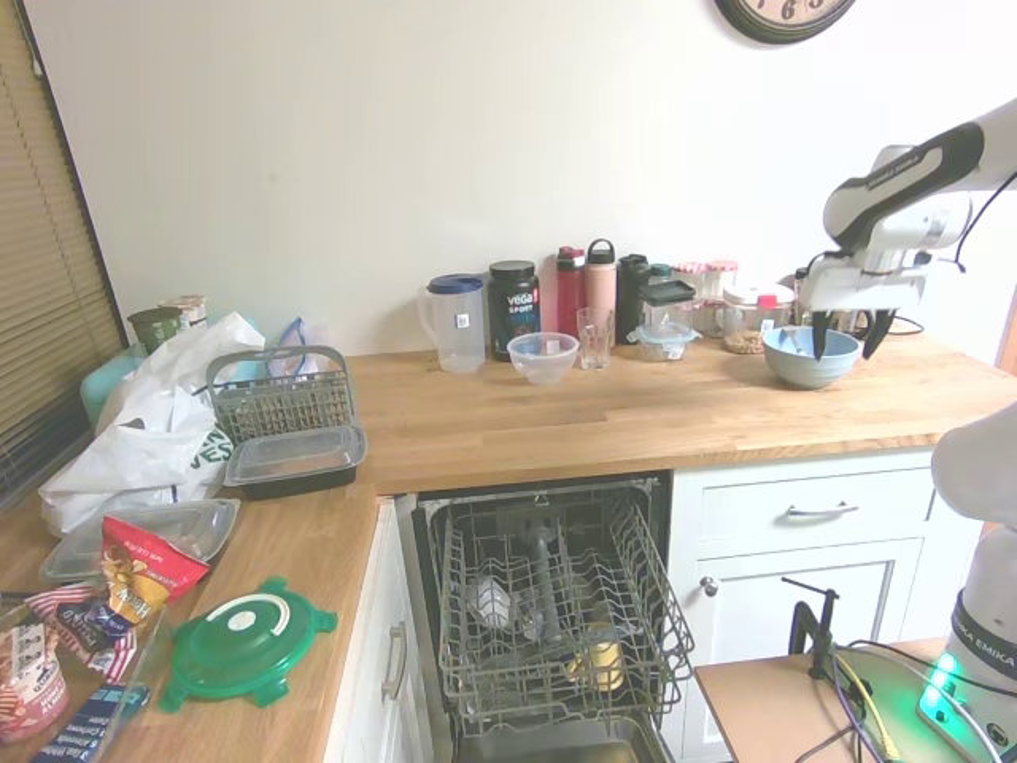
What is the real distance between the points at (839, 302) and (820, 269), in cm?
7.2
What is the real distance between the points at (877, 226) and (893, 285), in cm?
23.3
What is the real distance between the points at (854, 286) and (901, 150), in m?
0.21
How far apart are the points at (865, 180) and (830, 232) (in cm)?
8.0
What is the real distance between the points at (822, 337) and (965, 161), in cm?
40.9
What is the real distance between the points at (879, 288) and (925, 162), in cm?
32.0
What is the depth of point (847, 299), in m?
1.01
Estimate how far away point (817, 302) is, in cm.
100.5
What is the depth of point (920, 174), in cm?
72.6
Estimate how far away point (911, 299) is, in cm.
101.4
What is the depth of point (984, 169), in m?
0.67
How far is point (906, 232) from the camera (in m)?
0.83
